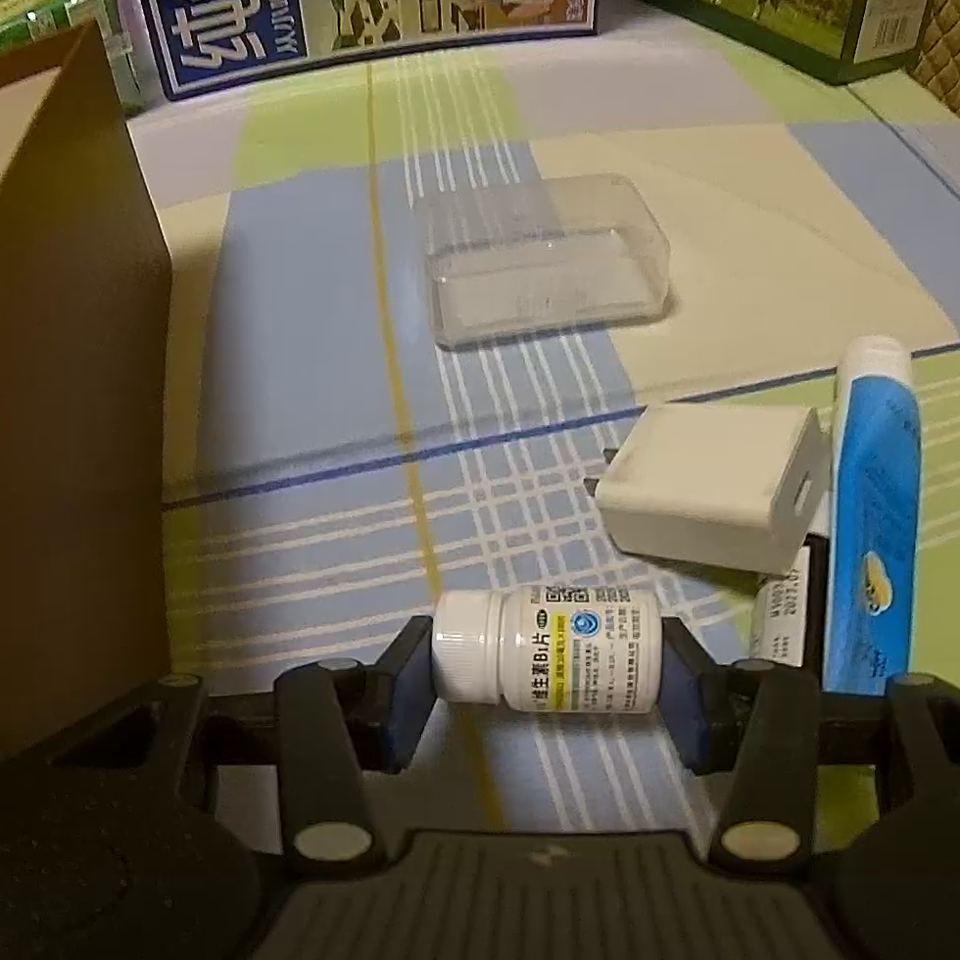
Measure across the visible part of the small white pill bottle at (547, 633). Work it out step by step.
Actual size: about 2.5 cm
Edge pixels: (545, 713), (549, 585)
Size in the image = sqrt((549 - 545)^2 + (713 - 585)^2) = 128 px
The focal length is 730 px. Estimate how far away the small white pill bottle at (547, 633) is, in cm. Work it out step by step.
Distance from the camera = focal length * actual size / size in the image = 730 * 2.5 / 128 = 14.3 cm
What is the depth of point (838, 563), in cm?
17.8
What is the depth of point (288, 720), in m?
0.082
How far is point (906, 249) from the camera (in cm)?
30.4
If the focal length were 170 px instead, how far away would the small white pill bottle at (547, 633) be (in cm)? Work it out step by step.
Distance from the camera = focal length * actual size / size in the image = 170 * 2.5 / 128 = 3.3 cm
